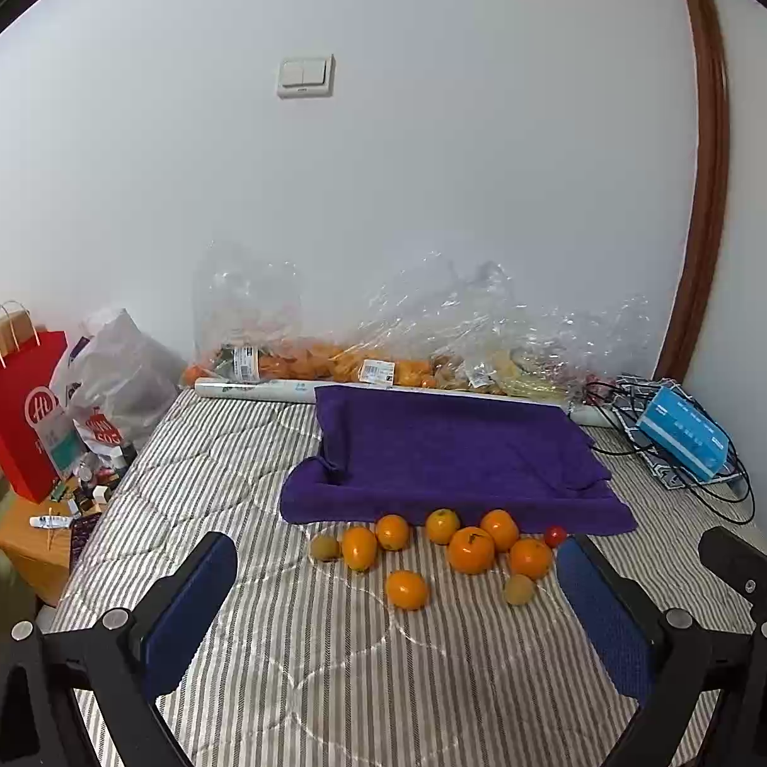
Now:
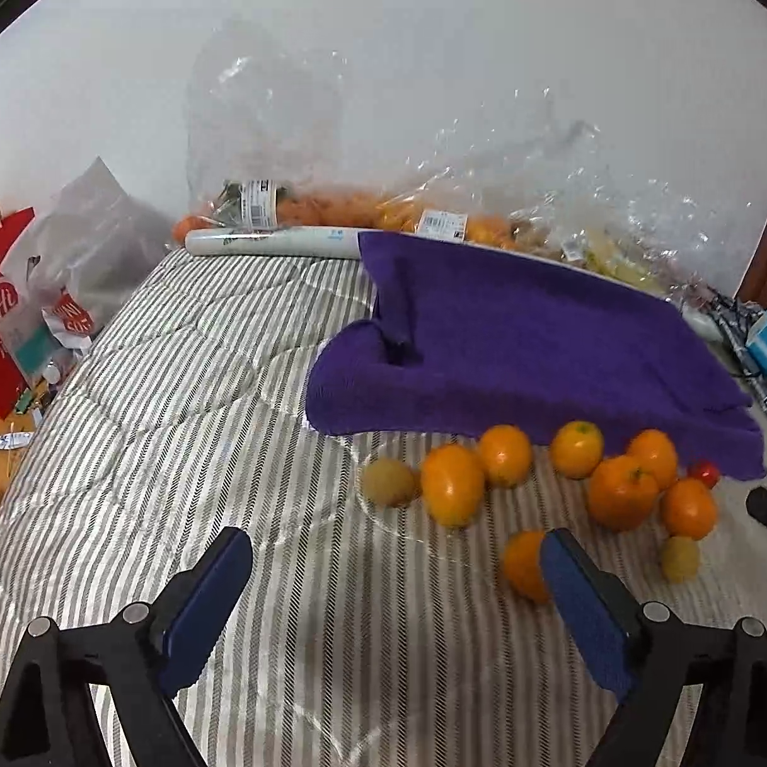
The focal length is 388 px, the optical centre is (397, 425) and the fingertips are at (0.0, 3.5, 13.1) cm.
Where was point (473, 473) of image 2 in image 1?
[370, 542]
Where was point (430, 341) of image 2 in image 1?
[359, 466]
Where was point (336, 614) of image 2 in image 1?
[292, 616]
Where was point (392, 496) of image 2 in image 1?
[327, 555]
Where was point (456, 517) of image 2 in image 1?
[360, 565]
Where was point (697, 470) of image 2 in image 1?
[549, 532]
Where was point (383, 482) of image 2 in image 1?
[322, 548]
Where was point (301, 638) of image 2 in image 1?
[274, 627]
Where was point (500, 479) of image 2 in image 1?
[387, 546]
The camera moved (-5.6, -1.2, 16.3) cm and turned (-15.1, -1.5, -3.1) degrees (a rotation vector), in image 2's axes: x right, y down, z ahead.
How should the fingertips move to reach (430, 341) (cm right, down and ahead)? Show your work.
Match in image 1: (359, 466)
Lens distortion: small
With the camera's turn undone = (359, 466) rotated by (15.1, 1.5, 3.1) degrees = (370, 361)
Parallax in x = 370 - 430 = -60 px
Pixels from centre = 370 - 397 = -27 px
Depth = (focal length × move right - pixels from centre × move ahead) / parallax = (388 × (-5.6) - (-27) × 16.3) / (-60) = (-2172.8 - (-440.1)) / (-60) = -1732.7 / (-60) = 28.9 cm
Right of the camera = (x - centre x) × depth / focal length = (430 - 397) × 28.9 / 388 = 2.5 cm
Down from the camera = (y - centre y) × depth / focal length = (341 - 425) × 28.9 / 388 = -6.3 cm
Offset = (right, down, depth) - fingertips = (2.5, -6.3, 28.9) - (0.0, 3.5, 13.1) = (2.5, -9.8, 15.8) cm
Between the fingers? no
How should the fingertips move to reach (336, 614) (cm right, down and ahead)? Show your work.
Match in image 1: (292, 616)
Lens distortion: too large to triangulate
Estimated depth ≈ 15.7 cm
Right of the camera ≈ -2.7 cm
Down from the camera ≈ 8.4 cm
Offset = (right, down, depth) - fingertips = (-2.7, 8.4, 15.7) - (0.0, 3.5, 13.1) = (-2.7, 4.9, 2.6) cm
Between the fingers? no
